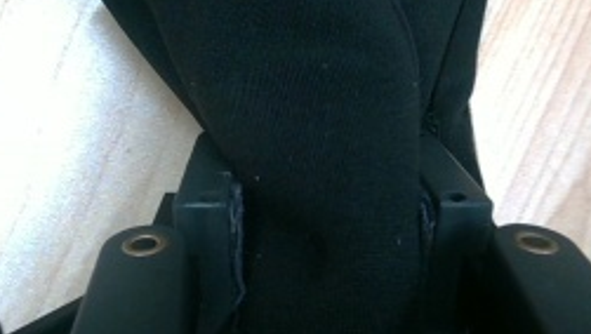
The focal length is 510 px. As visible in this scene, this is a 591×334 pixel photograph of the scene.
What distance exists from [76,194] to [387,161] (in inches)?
2.59

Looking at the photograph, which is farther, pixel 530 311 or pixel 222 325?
pixel 222 325

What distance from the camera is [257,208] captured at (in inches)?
3.43

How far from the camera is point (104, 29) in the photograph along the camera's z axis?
0.117 m

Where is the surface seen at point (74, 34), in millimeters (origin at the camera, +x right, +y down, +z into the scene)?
(-51, -31, 115)

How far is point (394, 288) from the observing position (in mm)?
81

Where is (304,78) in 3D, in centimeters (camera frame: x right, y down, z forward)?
(0.1, -1.4, 8.2)

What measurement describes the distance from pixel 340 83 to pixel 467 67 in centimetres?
4.7

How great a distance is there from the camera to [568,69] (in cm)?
13.8

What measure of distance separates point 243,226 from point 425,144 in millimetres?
39

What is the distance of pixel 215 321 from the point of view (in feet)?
0.279

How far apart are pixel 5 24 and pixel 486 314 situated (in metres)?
0.114

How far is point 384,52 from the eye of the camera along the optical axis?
0.083 metres

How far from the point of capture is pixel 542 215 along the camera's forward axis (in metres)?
0.125

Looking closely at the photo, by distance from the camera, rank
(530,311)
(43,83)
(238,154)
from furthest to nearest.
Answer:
(43,83), (238,154), (530,311)

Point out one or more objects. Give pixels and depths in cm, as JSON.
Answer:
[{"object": "black glove", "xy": [333, 69], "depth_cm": 8.2}]

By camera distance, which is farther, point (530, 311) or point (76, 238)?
point (76, 238)

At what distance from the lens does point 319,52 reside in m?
0.082
